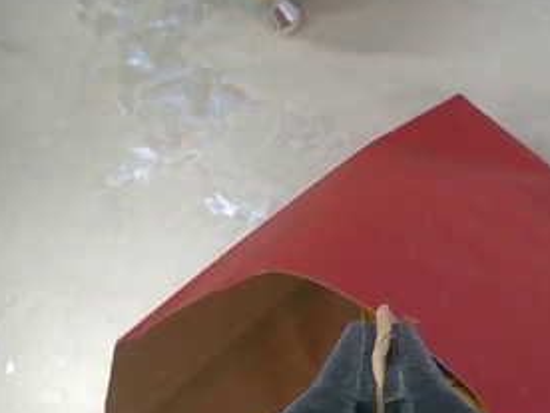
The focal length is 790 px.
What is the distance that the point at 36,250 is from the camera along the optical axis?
57.7cm

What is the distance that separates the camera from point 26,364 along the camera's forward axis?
55.5 cm

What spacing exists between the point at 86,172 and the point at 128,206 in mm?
42

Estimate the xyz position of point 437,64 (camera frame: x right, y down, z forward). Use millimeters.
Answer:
(113, -98, 539)

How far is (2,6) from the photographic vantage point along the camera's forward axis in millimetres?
641

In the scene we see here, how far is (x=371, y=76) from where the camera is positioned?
54.9 cm

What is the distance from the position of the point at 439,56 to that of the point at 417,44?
0.018 meters

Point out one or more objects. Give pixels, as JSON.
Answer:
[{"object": "paper bag", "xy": [533, 306]}]

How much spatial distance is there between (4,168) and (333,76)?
0.248 meters

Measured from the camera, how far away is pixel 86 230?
22.48 inches

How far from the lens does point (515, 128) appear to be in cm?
51.2

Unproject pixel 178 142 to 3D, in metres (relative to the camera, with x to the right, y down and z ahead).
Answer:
(-0.066, -0.044, 0.572)

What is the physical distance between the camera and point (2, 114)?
614mm

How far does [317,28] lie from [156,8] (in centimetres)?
12.5

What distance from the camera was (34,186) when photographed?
23.26 inches
